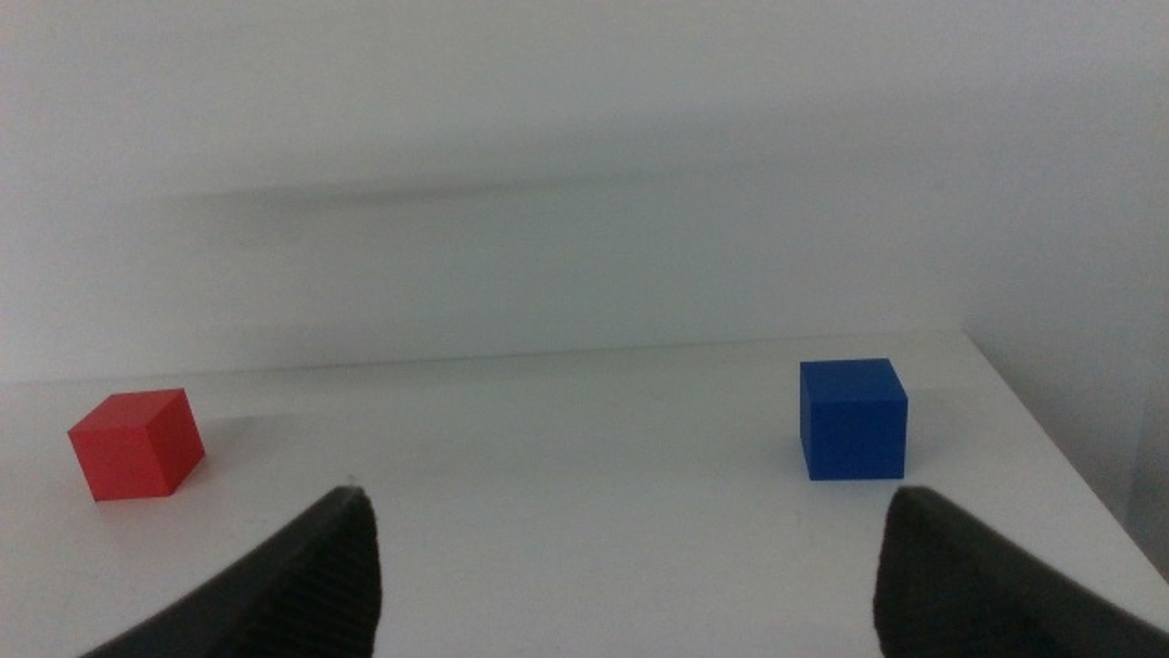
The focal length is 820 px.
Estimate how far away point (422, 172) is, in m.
0.626
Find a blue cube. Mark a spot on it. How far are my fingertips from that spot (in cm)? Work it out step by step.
Where the fingertips would meet: at (631, 547), depth ≈ 11.9 cm
Blue cube: at (853, 403), depth ≈ 44.1 cm
Forward = object depth - fingertip depth = 44.1 - 11.9 = 32.2 cm
Right of the fingertips ≈ 13.6 cm
Down from the fingertips ≈ 0.9 cm
Straight-line distance = √(forward² + right² + down²) = √(32.2² + 13.6² + 0.9²) = 35.0 cm
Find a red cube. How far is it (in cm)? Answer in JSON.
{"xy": [136, 439], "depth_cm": 50.3}
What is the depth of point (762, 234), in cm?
61.9
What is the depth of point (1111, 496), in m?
0.672
